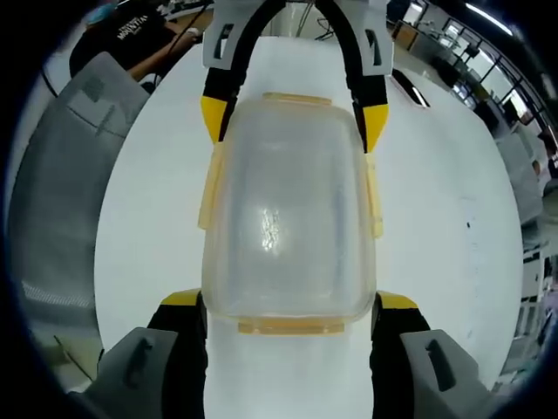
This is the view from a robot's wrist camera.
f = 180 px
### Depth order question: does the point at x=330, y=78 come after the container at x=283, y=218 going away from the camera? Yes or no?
Yes.

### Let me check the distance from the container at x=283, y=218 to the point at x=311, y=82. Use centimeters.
24.4

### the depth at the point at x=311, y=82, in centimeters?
25.3

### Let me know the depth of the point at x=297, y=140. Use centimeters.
18.8

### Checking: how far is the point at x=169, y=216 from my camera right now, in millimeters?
172

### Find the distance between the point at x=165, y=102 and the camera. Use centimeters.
22.4

